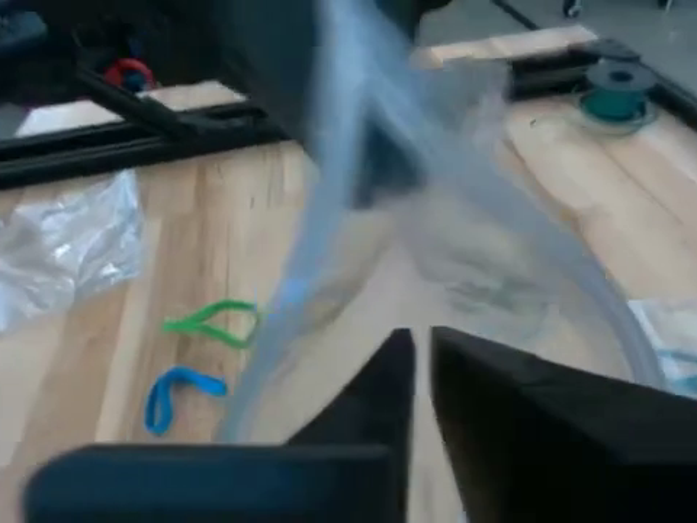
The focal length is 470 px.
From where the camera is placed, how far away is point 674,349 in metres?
0.280

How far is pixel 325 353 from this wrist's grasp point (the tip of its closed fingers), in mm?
202

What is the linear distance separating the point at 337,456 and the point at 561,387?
0.040 metres

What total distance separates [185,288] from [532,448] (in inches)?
13.57

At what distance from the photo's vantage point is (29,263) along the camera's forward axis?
408 millimetres

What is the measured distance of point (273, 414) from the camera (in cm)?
28.1

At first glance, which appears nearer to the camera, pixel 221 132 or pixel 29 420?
pixel 29 420

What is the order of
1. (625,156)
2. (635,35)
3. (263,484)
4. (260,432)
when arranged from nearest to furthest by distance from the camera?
(263,484), (260,432), (625,156), (635,35)

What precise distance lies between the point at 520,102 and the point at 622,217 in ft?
0.679

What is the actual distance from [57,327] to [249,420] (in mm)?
175

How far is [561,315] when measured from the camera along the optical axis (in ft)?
0.996

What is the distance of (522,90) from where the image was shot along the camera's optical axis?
514 millimetres

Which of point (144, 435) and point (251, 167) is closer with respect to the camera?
point (144, 435)

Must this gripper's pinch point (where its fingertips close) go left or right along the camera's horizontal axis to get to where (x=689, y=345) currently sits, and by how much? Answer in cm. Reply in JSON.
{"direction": "right", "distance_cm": 19.8}

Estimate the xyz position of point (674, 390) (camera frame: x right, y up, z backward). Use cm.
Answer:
(19.1, -7.5, -26.2)

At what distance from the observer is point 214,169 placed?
0.484 metres

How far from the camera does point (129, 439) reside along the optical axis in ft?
0.930

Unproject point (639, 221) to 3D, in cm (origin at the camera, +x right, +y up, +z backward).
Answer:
(23.5, 3.2, -36.4)

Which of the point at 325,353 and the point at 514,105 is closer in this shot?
the point at 325,353

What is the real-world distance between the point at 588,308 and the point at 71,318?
371 millimetres

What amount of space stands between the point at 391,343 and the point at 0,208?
517mm

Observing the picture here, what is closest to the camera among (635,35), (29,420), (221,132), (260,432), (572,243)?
(260,432)

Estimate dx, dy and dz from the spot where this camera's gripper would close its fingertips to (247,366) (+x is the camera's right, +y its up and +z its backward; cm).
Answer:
(-8.2, -4.9, -20.1)

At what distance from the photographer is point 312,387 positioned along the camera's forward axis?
290 millimetres

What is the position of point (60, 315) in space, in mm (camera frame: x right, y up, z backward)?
(-214, -41, -361)

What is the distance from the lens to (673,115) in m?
0.466

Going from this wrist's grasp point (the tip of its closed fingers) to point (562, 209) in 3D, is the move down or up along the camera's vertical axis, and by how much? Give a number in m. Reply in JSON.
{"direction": "up", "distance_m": 0.062}
